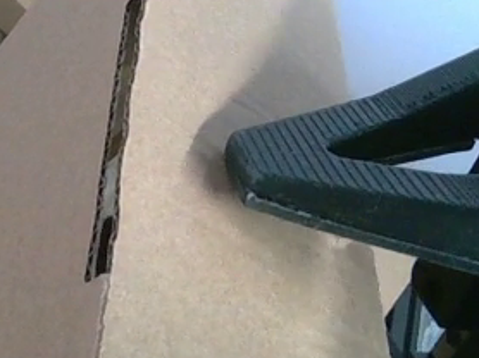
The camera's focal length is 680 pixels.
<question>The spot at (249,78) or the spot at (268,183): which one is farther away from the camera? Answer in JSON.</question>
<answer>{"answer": "spot at (249,78)"}</answer>
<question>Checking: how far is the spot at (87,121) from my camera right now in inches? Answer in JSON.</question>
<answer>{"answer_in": 4.7}</answer>
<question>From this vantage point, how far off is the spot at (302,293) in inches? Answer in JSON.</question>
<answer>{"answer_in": 4.3}</answer>
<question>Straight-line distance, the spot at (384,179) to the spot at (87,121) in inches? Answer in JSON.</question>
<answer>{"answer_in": 2.0}</answer>
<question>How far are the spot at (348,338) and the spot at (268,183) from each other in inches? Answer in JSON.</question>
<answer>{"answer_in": 1.2}</answer>
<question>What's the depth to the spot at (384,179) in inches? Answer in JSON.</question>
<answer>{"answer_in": 4.2}</answer>
